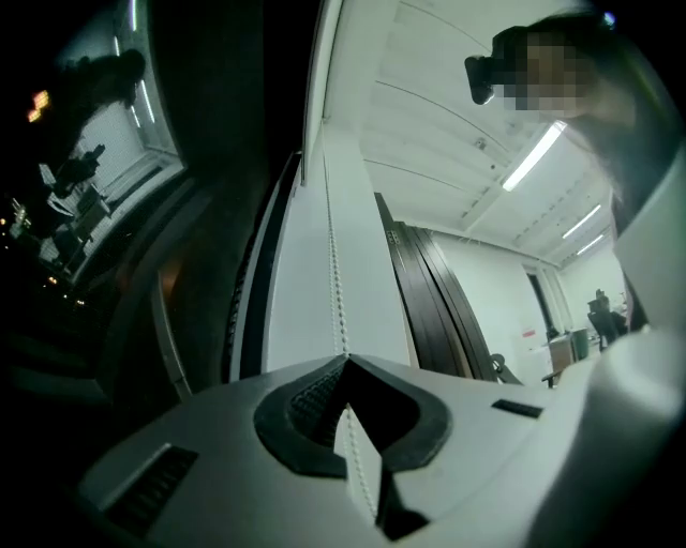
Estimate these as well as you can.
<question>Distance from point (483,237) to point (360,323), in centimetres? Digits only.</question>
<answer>322.5</answer>
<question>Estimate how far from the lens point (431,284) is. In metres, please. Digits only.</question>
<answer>0.583</answer>
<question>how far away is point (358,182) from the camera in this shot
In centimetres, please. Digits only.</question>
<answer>51.0</answer>
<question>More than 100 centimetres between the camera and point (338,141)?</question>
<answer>no</answer>
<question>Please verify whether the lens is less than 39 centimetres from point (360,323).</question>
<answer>yes</answer>
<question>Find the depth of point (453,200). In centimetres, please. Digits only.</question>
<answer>178.8</answer>
